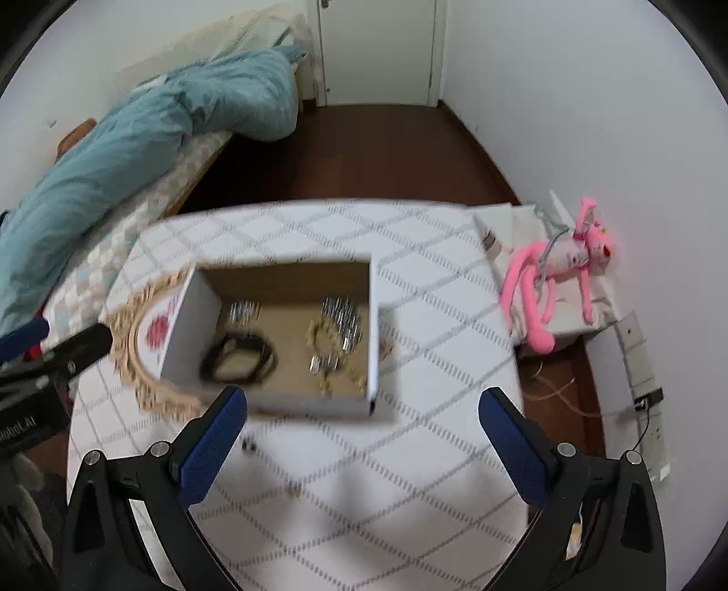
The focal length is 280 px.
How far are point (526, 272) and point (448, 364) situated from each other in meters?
0.49

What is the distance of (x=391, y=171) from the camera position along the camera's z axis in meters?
1.20

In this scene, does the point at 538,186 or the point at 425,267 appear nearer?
the point at 425,267

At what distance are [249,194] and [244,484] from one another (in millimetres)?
1230

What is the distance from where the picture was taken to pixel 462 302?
296mm

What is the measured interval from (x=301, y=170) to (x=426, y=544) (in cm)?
140.8

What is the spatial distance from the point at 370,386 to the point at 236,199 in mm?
1234

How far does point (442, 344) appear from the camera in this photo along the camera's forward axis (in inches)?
10.70

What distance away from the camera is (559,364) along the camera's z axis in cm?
68.3

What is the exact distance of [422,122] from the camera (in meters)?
1.54

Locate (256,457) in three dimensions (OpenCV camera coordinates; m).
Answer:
(-0.096, 0.135, 0.216)

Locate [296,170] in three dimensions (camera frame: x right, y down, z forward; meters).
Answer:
(-0.318, -0.672, 1.220)

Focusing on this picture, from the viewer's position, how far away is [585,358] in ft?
2.03

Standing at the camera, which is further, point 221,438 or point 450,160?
point 450,160

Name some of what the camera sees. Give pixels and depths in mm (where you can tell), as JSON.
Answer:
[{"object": "counter", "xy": [410, 478], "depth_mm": 207}, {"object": "white door", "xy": [378, 50]}, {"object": "black looped band", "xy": [239, 357]}, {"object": "pink plush toy", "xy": [560, 258], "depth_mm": 570}, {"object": "open cardboard box", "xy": [205, 314], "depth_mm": 259}]

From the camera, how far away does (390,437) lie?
0.747 feet

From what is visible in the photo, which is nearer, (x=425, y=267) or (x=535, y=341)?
(x=425, y=267)

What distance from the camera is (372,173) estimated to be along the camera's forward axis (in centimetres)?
118.8
